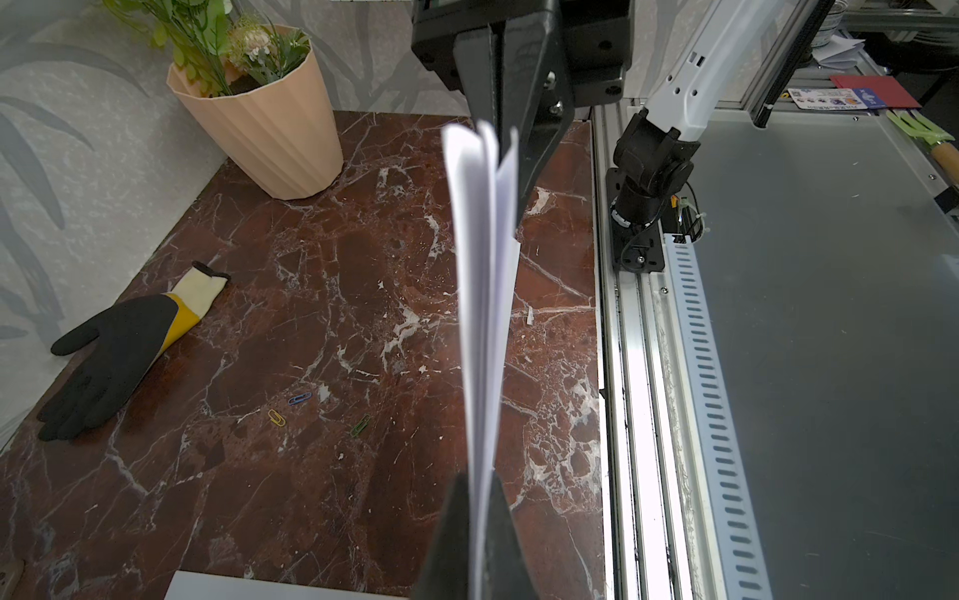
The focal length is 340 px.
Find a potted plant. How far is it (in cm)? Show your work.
Location: (244, 78)
Edge pixels: (191, 113), (292, 28)
Apparent span = sqrt((292 - 191)^2 + (113 - 28)^2) = 132 px
Real span: about 18.3 cm
Depth = focal length * real span / apparent span = 340 * 18.3 / 132 = 47.1 cm
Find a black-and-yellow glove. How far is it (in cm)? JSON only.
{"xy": [135, 330], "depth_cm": 43.8}
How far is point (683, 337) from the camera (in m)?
0.431
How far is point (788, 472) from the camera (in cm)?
35.1
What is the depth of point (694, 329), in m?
0.436
